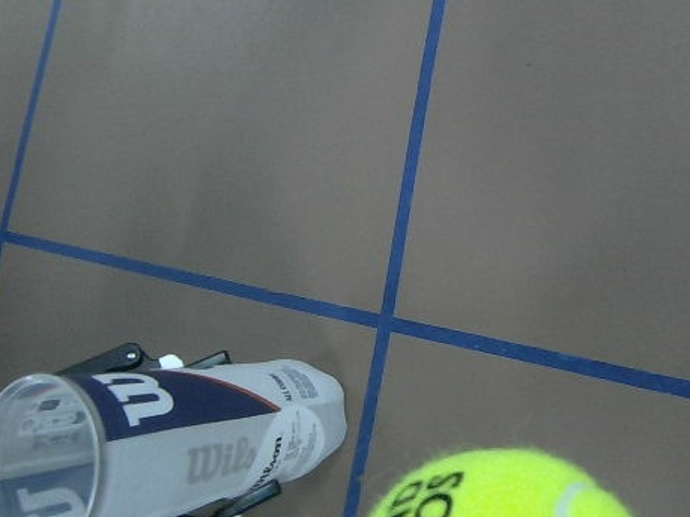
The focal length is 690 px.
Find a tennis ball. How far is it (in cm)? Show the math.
Pixel: (478, 505)
Endpoints: (376, 507), (624, 507)
Size in the image = 624 - 376 = 248 px
Actual size ~ 4.9 cm
Distance = focal length * actual size / size in the image = 690 * 4.9 / 248 = 13.6 cm
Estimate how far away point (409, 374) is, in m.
0.460
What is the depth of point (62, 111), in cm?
62.8
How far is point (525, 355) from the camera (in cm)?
43.3
